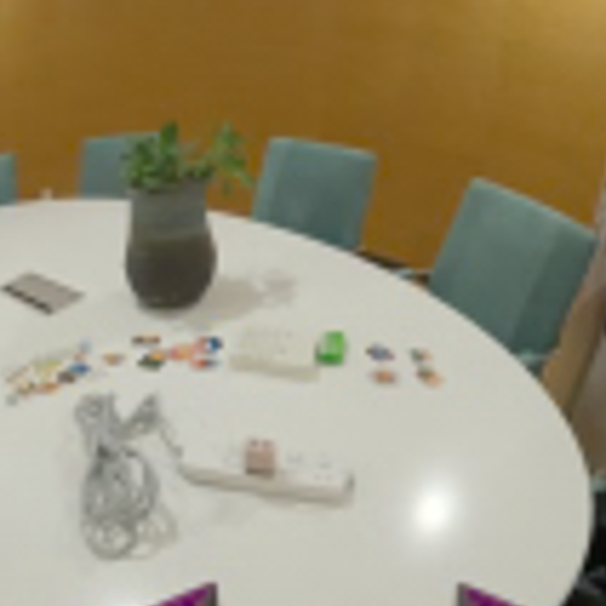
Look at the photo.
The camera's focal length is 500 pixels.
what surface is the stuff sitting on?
A white, round-edged table
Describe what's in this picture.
A white round-edged table holds a potted plant, a white power strip with a coiled grey cable, a white box, a small green item and scattered small colourful pieces, with teal chairs around it and an orange-brown wall behind.
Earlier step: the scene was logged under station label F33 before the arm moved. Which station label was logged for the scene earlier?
The scene was logged under station label F33.
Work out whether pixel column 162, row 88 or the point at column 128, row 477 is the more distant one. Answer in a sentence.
Of pixel column 162, row 88 and the point at column 128, row 477, the one with the larger depth is pixel column 162, row 88.
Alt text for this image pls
Potted plant, power strip and small colourful pieces on a white meeting table with teal chairs.
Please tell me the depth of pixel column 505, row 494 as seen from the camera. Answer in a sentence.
As far as I can tell, pixel column 505, row 494 is 2.1 ft from the camera.
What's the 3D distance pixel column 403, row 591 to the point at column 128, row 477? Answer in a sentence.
Pixel column 403, row 591 and the point at column 128, row 477 sit about 1.2 ft from each other.
